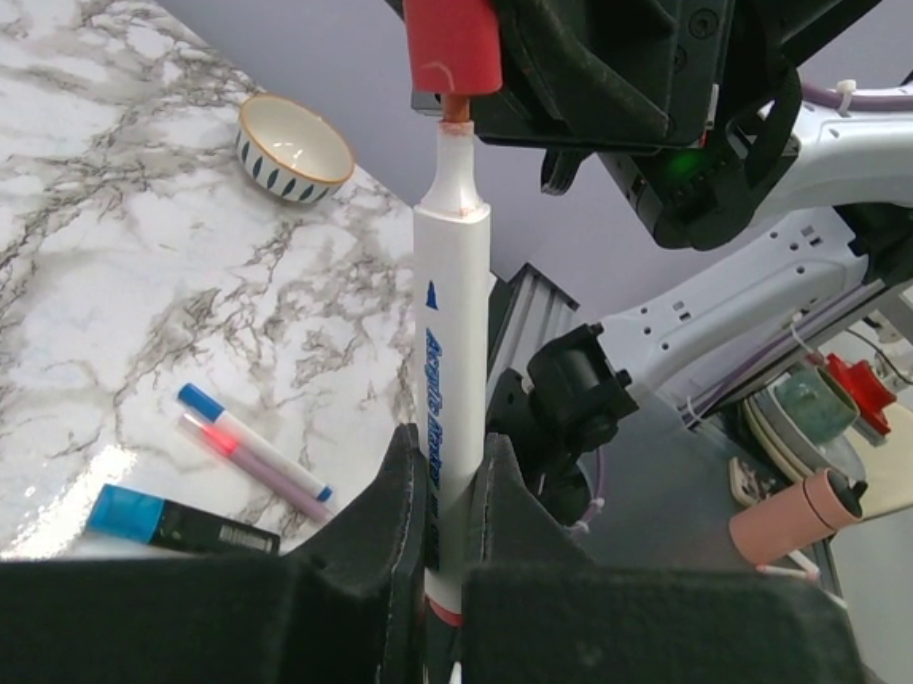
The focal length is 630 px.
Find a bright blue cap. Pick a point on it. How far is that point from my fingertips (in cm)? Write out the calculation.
Where the fingertips would meet: at (461, 445), depth: about 14.9 cm
Bright blue cap: at (128, 514), depth: about 34.1 cm
Forward = object depth - fingertip depth = 34.1 - 14.9 = 19.2 cm
Right of the fingertips: about -19.2 cm
Down from the fingertips: about 6.3 cm
Straight-line distance = sqrt(forward^2 + right^2 + down^2) = sqrt(19.2^2 + (-19.2)^2 + 6.3^2) = 27.9 cm
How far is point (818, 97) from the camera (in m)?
0.320
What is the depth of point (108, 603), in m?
0.033
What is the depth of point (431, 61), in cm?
8.2
